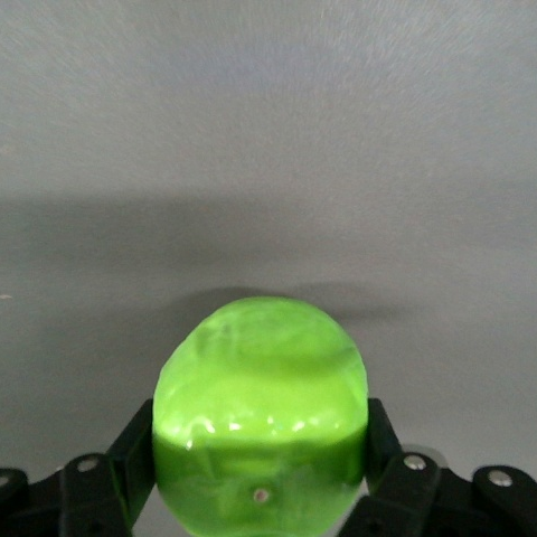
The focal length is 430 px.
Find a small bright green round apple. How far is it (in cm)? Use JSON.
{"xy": [261, 399], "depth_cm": 11.7}
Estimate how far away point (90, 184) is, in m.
0.174
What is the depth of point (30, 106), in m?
0.163
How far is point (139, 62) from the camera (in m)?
0.160
